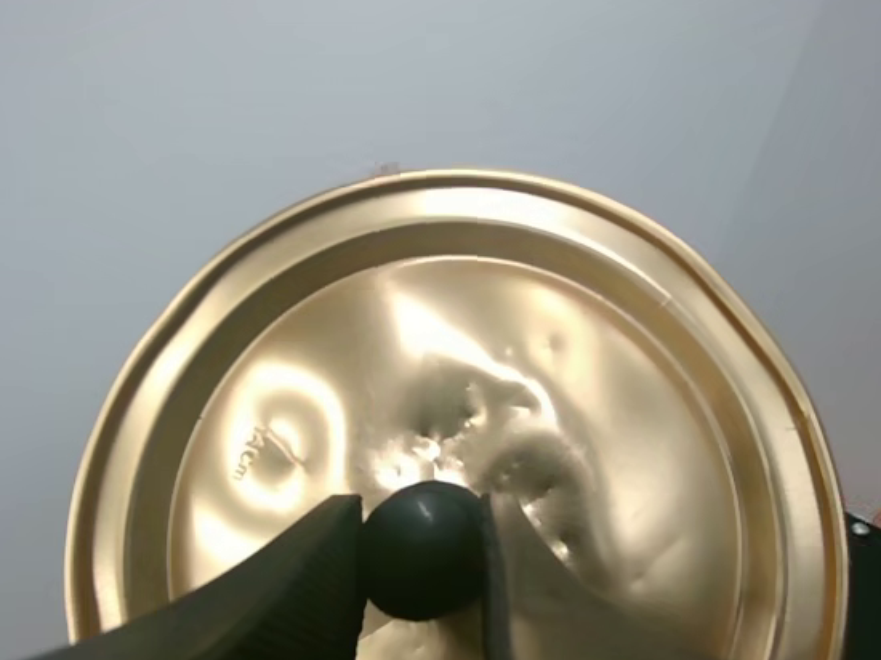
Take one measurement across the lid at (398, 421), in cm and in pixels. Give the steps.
Actual span: about 15.7 cm
Opposite edges: (118, 380), (836, 485)
Span in the image = sqrt((836 - 118)^2 + (485 - 380)^2) = 726 px
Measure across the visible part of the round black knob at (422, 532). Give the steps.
Actual span: about 2.6 cm
Opposite edges: (422, 482), (422, 619)
Span in the image = 619 - 482 = 137 px
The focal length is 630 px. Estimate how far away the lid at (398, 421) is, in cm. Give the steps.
Depth = focal length * actual span / span in the image = 630 * 15.7 / 726 = 13.6 cm
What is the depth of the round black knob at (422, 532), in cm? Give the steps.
Depth = focal length * actual span / span in the image = 630 * 2.6 / 137 = 12.0 cm
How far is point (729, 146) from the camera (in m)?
0.465
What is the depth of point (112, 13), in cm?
31.6
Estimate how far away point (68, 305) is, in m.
0.332
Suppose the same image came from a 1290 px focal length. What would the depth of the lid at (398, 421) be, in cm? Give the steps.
Depth = focal length * actual span / span in the image = 1290 * 15.7 / 726 = 27.9 cm
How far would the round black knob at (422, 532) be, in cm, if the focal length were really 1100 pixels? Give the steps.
Depth = focal length * actual span / span in the image = 1100 * 2.6 / 137 = 20.9 cm
